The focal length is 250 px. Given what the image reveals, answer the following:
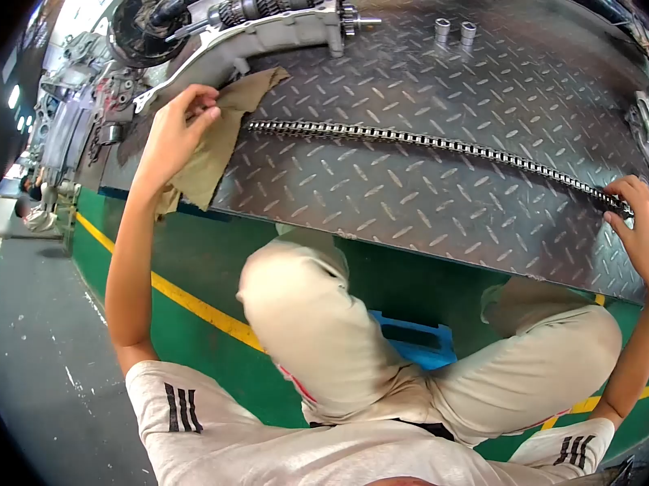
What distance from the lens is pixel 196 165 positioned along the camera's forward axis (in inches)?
13.75

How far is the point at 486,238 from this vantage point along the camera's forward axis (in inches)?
8.91

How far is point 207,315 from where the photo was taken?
120.6cm

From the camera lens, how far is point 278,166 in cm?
30.5

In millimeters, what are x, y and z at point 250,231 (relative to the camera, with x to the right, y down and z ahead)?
(-314, -49, 1025)

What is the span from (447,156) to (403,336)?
25.72 inches

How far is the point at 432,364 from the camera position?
0.512 metres

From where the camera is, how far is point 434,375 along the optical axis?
448mm

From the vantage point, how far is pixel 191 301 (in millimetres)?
1247

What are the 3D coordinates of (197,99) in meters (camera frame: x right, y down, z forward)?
(-0.191, -0.210, 0.289)

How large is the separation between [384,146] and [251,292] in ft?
0.751

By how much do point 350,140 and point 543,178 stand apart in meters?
0.246

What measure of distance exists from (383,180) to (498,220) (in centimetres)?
13.9

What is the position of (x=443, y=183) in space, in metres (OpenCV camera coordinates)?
(0.129, -0.065, 0.244)

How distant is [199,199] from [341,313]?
264mm

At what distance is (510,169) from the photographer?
0.220 meters

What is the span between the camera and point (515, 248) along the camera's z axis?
0.700 ft
